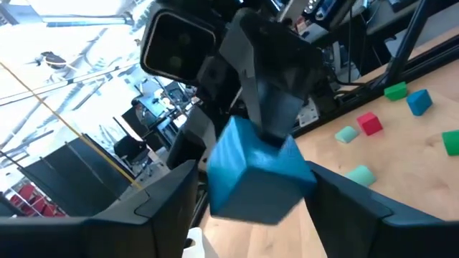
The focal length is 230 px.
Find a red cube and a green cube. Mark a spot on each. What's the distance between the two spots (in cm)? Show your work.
Red cube: pixel (368, 121), depth ~ 42.2 cm
Green cube: pixel (396, 92), depth ~ 46.1 cm
Gap across the image ~ 9.8 cm
Depth gap = 46.1 - 42.2 = 3.9 cm
Distance = sqrt(gap across the image**2 + depth gap**2) = sqrt(9.8**2 + 3.9**2) = 10.5 cm
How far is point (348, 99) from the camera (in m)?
0.569
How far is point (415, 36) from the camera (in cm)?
45.8
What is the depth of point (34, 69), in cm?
376.7
